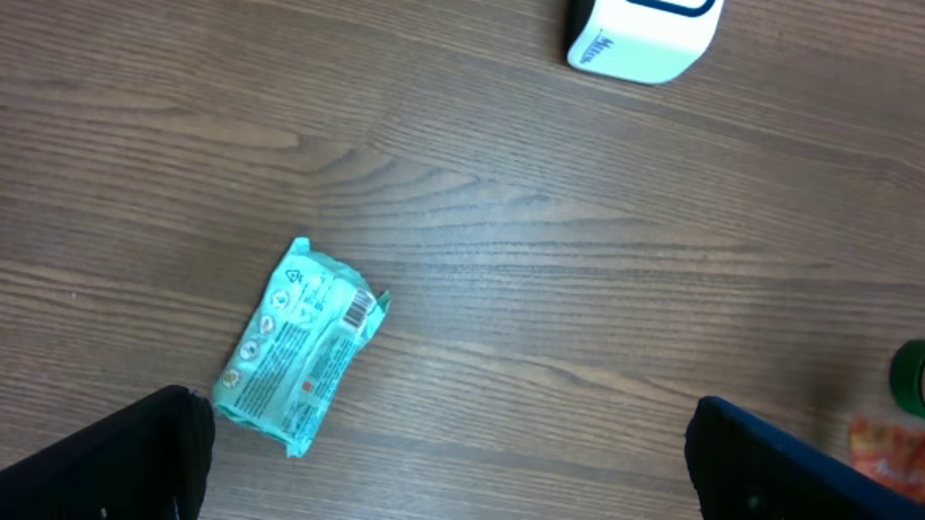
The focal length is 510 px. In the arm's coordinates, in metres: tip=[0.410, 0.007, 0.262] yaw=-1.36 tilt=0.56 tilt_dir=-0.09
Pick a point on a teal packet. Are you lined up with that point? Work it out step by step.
Teal packet: pixel (314, 322)
Where the gripper would land: (375, 315)
Offset right in the image ~ -0.039 m
Offset up in the image ~ -0.004 m
Image right, in the arm's axes = (cos(yaw), sin(yaw)) = (cos(-1.36), sin(-1.36)) = (0.209, -0.978)
Image up, in the arm's axes = (-sin(yaw), cos(yaw)) = (0.978, 0.209)
Move = offset right * image right + offset up * image up = -0.039 * (0.209, -0.978) + (-0.004) * (0.978, 0.209) = (-0.012, 0.037) m
Goal = tip + move = (0.410, 0.007) + (-0.012, 0.037) = (0.398, 0.044) m
Length of the move = sqrt((-0.012)**2 + 0.037**2) = 0.039 m
Lined up (within 0.02 m)? 0.039 >= 0.02, so no
